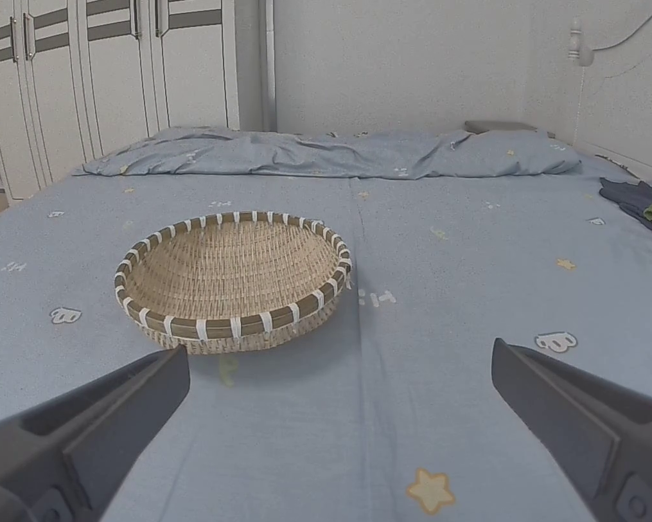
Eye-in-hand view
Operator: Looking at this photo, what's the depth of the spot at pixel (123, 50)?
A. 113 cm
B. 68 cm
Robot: A. 113 cm
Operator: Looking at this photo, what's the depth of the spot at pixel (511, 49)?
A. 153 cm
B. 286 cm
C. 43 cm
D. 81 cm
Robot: A. 153 cm
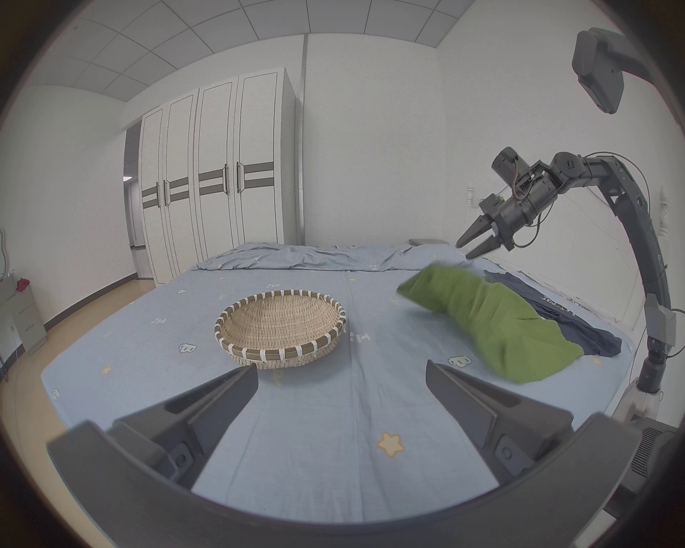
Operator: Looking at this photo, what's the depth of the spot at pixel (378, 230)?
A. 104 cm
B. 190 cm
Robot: B. 190 cm
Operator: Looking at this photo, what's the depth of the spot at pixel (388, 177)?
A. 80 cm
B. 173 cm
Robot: B. 173 cm
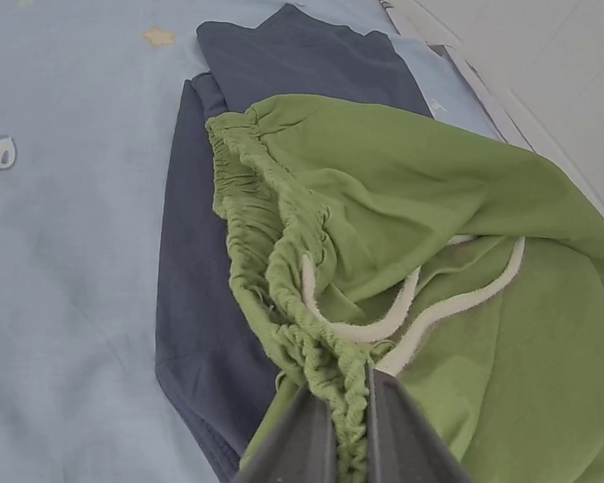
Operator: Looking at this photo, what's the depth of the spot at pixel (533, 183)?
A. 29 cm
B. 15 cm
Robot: B. 15 cm
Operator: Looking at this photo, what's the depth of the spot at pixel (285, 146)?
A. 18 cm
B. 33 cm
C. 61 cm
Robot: A. 18 cm
